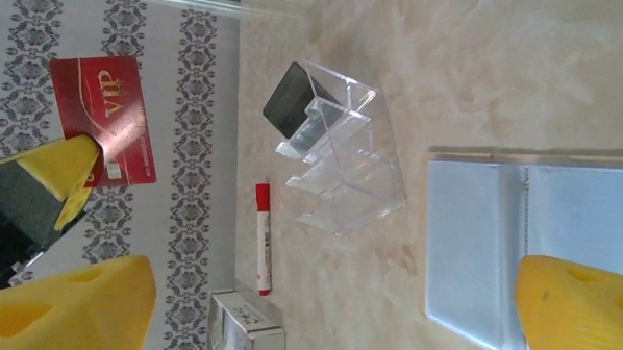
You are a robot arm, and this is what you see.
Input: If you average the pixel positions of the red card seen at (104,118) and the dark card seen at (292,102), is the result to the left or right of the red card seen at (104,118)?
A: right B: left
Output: A
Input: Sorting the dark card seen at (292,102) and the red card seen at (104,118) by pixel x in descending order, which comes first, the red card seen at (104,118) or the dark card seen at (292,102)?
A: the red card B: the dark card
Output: B
